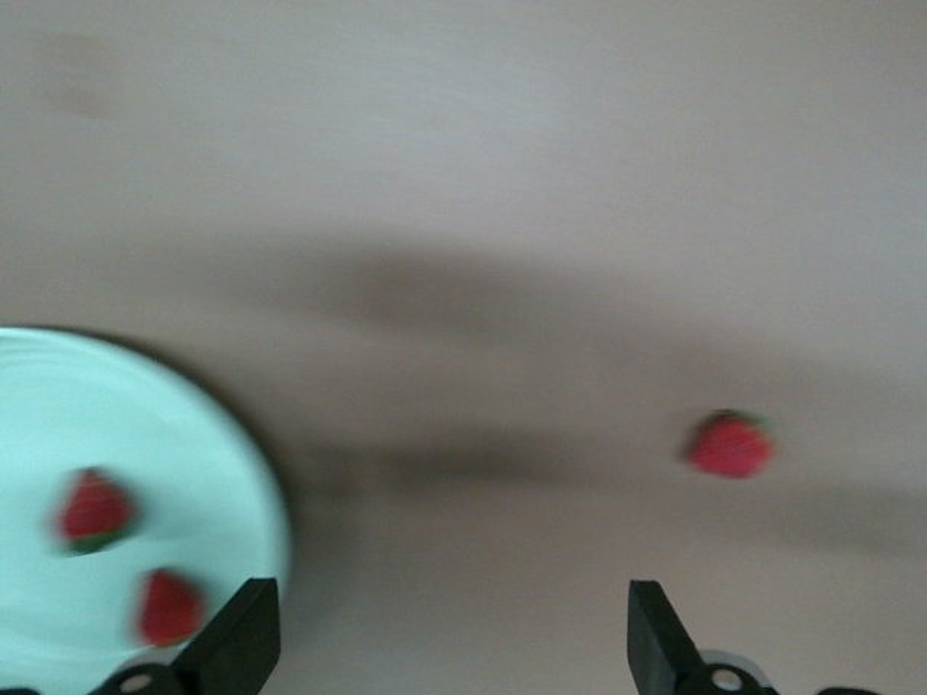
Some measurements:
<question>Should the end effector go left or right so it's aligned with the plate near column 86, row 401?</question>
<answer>Left.</answer>
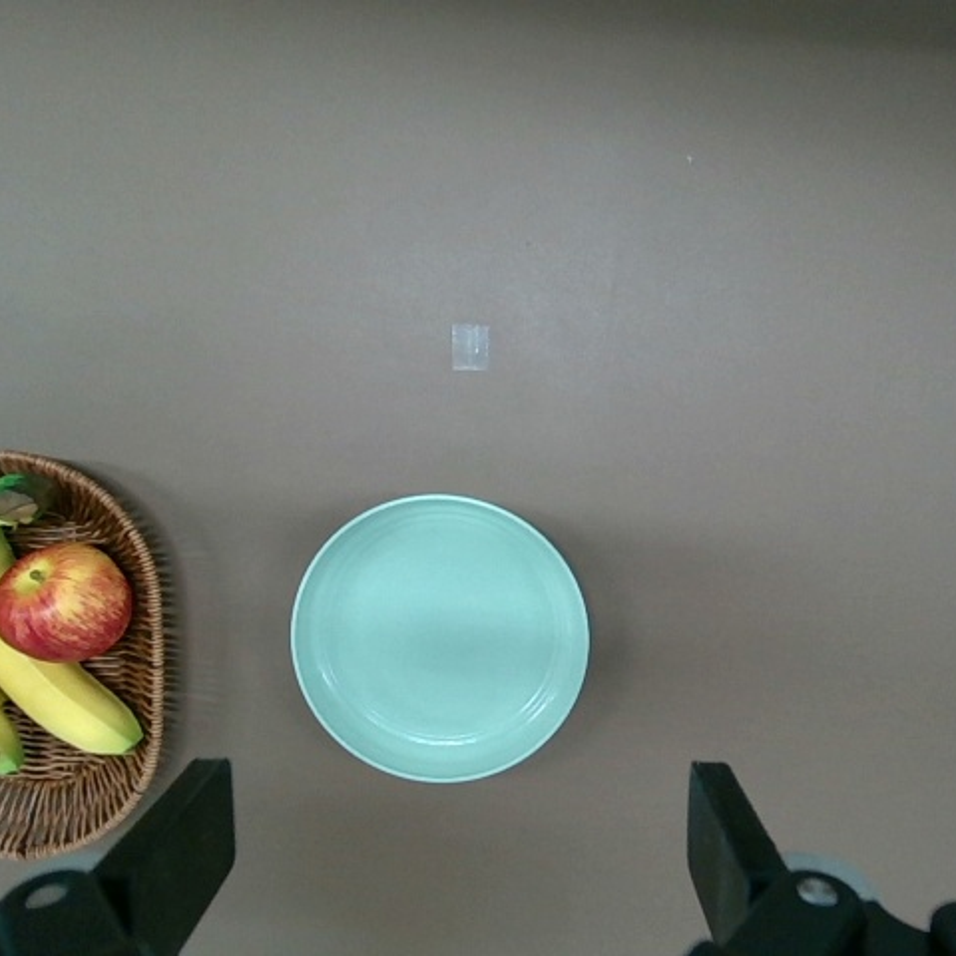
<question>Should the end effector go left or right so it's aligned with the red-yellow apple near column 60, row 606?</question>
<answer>Left.</answer>
